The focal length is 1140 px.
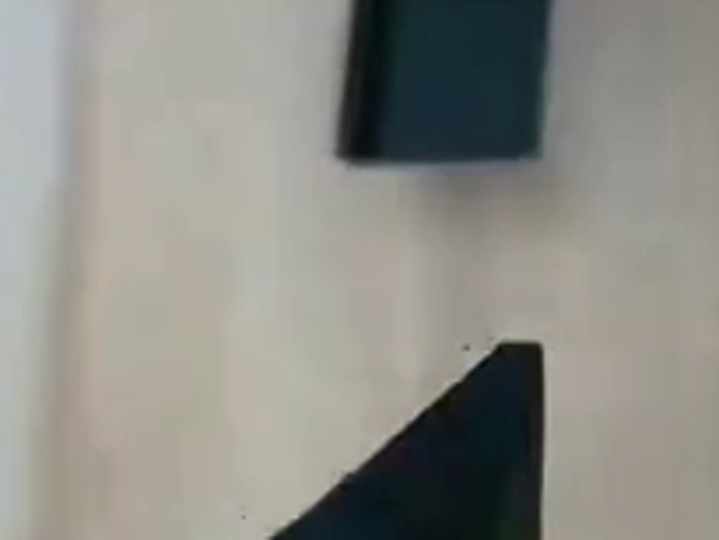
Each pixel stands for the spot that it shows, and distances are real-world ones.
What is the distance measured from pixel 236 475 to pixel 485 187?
0.10 m

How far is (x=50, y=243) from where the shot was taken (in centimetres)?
33.3

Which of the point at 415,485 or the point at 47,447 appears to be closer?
the point at 415,485

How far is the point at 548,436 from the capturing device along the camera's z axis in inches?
11.33

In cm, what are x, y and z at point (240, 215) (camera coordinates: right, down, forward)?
(-3.1, -1.5, 31.9)

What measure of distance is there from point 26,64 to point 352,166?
0.11m

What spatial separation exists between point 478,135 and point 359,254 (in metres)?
0.05

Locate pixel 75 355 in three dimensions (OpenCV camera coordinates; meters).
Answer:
(-0.075, 0.023, 0.325)

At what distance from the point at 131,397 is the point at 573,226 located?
127 mm

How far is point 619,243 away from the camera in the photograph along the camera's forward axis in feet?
0.95

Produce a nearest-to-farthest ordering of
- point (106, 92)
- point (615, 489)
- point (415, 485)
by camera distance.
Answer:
point (415, 485), point (615, 489), point (106, 92)

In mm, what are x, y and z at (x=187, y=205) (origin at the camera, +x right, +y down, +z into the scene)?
(-46, -18, 324)

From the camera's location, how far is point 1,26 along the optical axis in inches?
13.76

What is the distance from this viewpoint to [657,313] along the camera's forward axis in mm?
285

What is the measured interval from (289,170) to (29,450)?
102 millimetres

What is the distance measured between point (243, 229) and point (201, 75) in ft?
0.15

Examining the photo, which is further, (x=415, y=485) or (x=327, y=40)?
(x=327, y=40)

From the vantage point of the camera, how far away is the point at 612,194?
0.29 m

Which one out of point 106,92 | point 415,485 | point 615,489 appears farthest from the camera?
point 106,92

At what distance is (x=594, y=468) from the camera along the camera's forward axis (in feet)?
0.93

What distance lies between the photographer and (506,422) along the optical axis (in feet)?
0.28

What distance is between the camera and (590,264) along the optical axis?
29.1 cm
